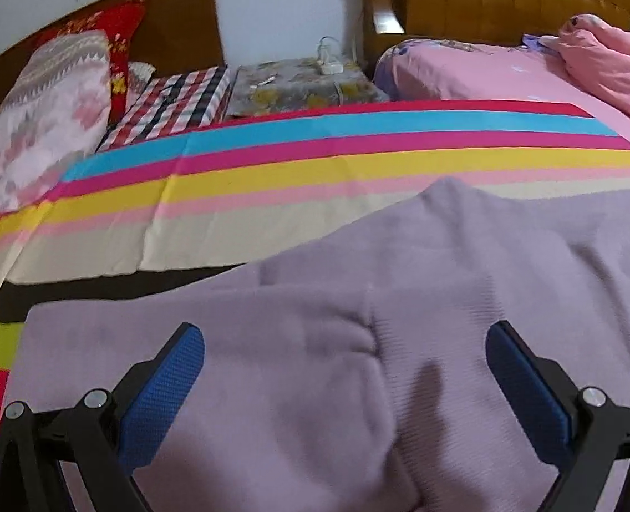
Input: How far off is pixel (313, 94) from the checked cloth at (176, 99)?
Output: Best guess: 0.467 metres.
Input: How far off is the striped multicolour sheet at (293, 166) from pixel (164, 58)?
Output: Best guess: 1.279 metres.
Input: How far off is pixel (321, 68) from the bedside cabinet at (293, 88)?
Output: Best guess: 0.201 metres.
